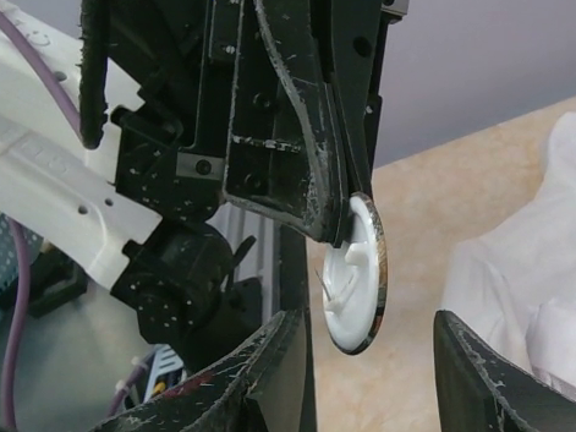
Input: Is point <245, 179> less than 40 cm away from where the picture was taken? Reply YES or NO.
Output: YES
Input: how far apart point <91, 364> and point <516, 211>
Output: 47 cm
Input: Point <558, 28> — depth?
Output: 64 cm
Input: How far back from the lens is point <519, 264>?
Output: 42 cm
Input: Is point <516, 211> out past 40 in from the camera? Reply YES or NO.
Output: NO
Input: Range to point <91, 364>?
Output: 60 cm
